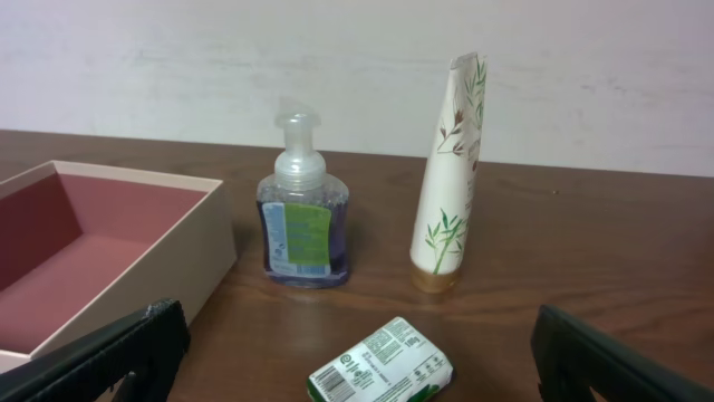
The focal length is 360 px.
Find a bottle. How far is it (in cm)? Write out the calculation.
Position in the image: (304, 195)
Opposite edges: (257, 196), (347, 197)
Size in the image = sqrt((347 - 257)**2 + (197 - 196)**2) = 90 px
Physical size ~ 7.6 cm
Distance = focal length * physical size / size in the image = 360 * 7.6 / 90 = 30.4 cm
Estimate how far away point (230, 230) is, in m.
0.354
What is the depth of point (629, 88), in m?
0.526
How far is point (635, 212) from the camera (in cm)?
48.1
